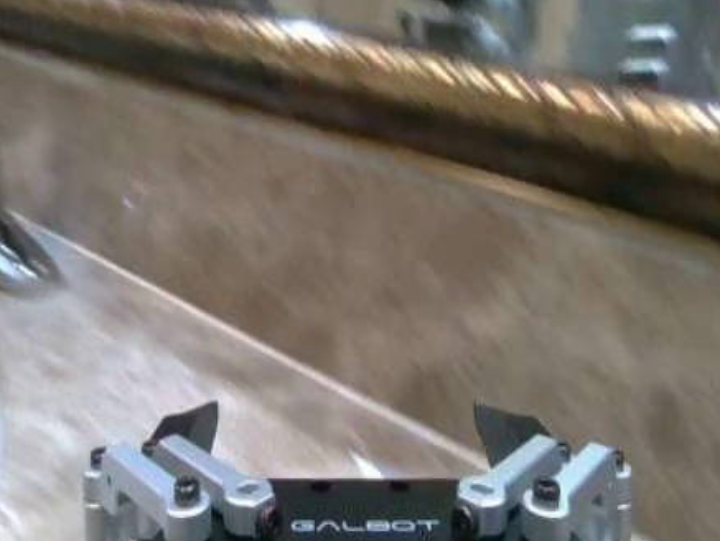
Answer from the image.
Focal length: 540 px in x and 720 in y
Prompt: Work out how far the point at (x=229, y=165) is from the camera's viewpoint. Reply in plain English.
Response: Estimated at 38.5 centimetres.

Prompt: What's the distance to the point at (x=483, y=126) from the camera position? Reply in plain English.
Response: The point at (x=483, y=126) sits about 29.6 centimetres away.

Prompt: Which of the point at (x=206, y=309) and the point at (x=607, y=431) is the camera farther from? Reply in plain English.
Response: The farther one is the point at (x=206, y=309).

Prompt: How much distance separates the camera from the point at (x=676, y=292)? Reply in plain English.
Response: 27.8 centimetres or so.

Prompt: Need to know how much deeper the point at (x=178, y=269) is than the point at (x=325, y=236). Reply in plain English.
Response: 6.4 centimetres.

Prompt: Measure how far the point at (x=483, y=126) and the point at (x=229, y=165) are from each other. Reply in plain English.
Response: Somewhere around 18.5 centimetres.

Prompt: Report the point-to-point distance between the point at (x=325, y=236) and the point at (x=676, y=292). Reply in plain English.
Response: I get 20.0 centimetres.

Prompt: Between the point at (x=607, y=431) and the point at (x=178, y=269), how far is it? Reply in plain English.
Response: 31.2 centimetres or so.

